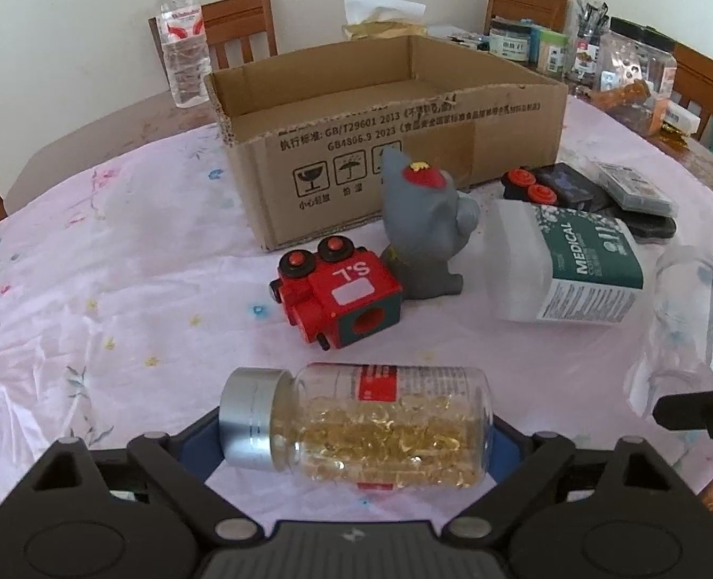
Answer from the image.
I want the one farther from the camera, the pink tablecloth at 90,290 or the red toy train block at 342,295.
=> the pink tablecloth
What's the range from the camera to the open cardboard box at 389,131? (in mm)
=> around 219 mm
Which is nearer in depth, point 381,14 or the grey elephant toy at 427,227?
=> the grey elephant toy at 427,227
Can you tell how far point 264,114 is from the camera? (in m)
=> around 0.39 m
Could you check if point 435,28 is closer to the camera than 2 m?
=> yep
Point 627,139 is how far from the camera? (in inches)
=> around 14 in
